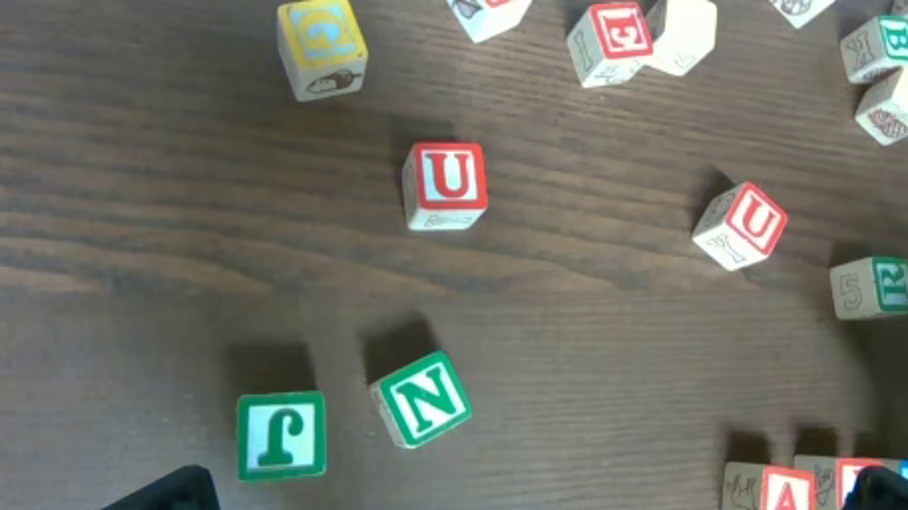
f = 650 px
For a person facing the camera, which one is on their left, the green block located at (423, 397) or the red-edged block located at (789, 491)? the red-edged block
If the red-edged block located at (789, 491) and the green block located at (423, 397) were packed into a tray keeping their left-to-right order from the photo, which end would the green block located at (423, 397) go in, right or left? left
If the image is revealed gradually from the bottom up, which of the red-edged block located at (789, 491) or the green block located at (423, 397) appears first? the red-edged block
